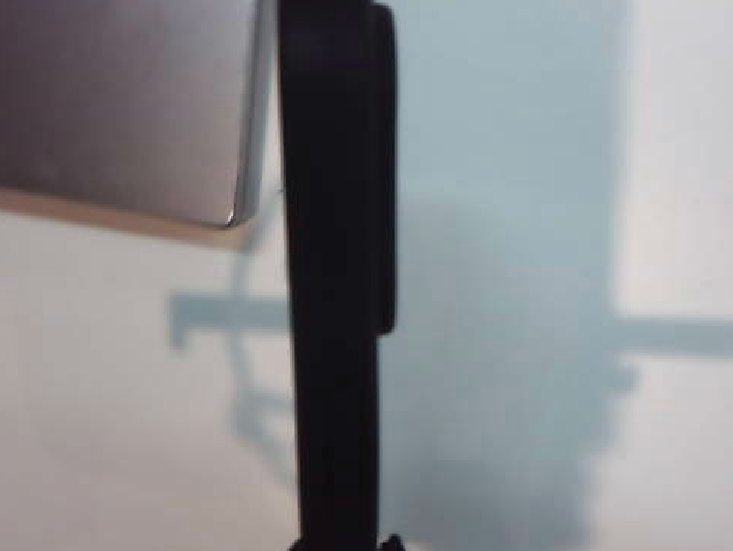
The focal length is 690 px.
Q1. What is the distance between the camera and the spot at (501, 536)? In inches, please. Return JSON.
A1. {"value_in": 9}

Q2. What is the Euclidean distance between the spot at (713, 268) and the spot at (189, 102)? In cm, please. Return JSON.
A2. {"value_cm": 16}

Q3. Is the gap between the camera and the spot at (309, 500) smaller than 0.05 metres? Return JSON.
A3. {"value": false}

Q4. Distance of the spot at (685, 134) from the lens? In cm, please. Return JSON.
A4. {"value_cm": 20}

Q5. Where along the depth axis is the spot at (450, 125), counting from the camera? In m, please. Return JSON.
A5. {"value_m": 0.21}

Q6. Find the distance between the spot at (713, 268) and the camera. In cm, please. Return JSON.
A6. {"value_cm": 20}

